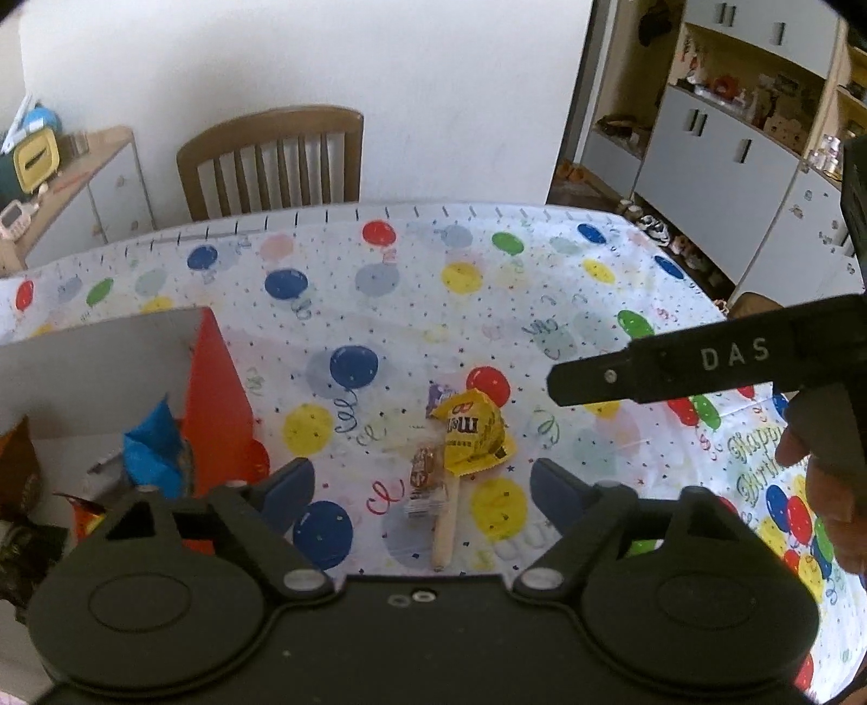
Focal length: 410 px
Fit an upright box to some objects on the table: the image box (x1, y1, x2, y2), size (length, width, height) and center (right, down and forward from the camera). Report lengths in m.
yellow candy packet: [431, 389, 516, 477]; [0.058, 0.042, 0.040]; [0.025, 0.057, 0.253] m

